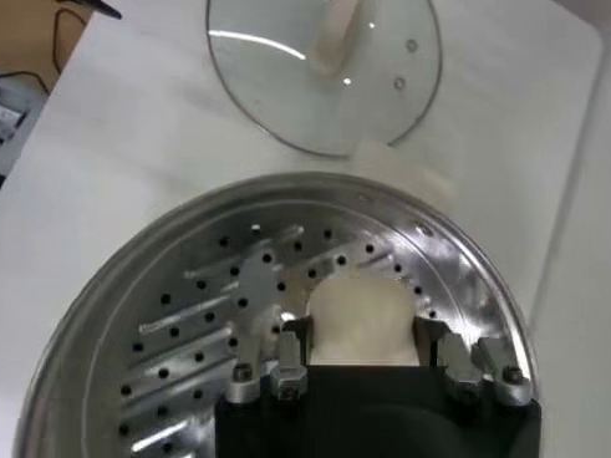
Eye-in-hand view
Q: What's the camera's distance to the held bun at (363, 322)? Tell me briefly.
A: Roughly 8.8 inches from the viewpoint.
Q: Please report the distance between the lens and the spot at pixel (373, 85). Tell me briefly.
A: 18.6 inches from the camera.
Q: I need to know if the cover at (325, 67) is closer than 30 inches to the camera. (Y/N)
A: Y.
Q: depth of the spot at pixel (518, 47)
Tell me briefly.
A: 20.1 inches or so.
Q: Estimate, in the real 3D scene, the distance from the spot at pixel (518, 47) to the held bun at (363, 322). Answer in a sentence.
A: It's about 18.8 inches.
